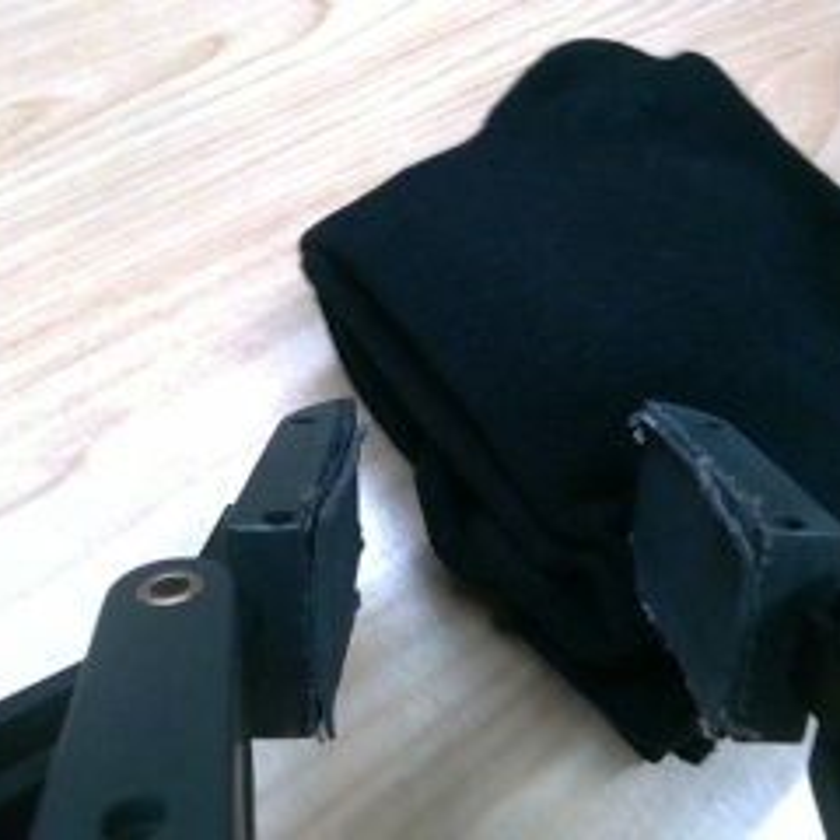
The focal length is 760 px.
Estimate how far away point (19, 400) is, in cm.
13.4
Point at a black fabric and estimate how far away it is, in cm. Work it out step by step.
Position in the image: (617, 260)
Opposite edges: (448, 563), (829, 182)
Span in pixels = sqrt((829 - 448)^2 + (563 - 182)^2) = 539 px
True span: about 8.0 cm
Distance = focal length * true span / span in pixels = 760 * 8.0 / 539 = 11.3 cm
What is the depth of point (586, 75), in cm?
13.7
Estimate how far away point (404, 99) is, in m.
0.189
